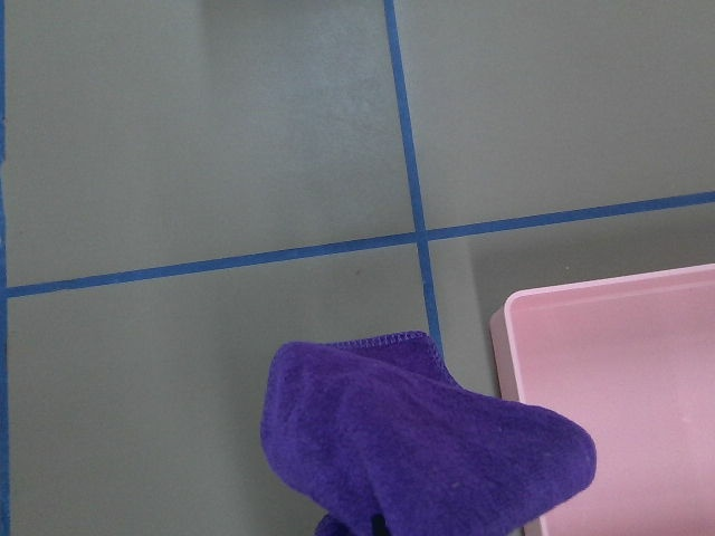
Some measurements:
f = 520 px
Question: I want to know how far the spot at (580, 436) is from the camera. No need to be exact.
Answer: approx. 0.19 metres

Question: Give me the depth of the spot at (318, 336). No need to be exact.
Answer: approx. 0.47 metres

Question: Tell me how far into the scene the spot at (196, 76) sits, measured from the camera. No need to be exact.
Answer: approx. 0.51 metres

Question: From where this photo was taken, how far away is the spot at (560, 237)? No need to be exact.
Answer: approx. 0.48 metres

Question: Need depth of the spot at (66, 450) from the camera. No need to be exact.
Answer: approx. 0.47 metres

